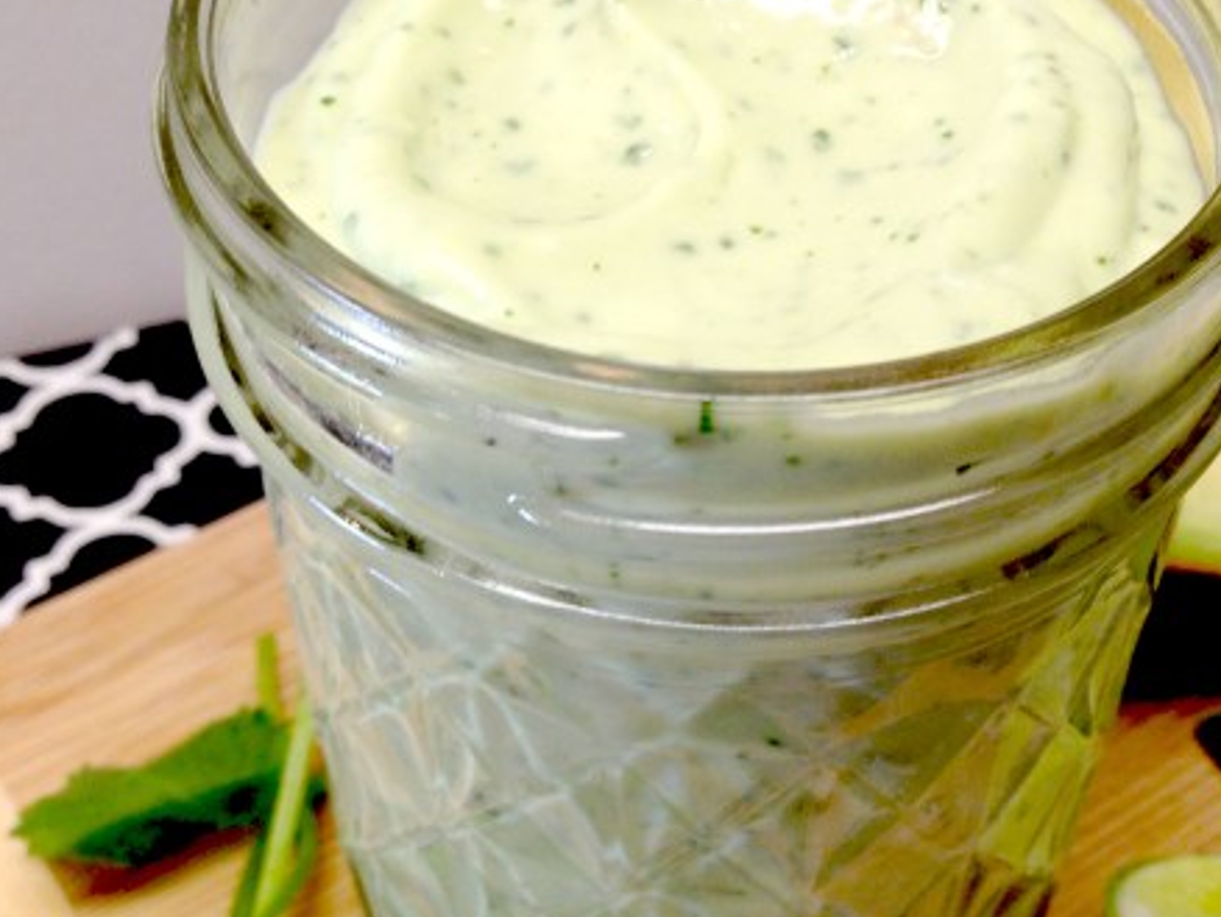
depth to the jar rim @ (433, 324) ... 215 mm
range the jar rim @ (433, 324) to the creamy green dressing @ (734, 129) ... 35 mm
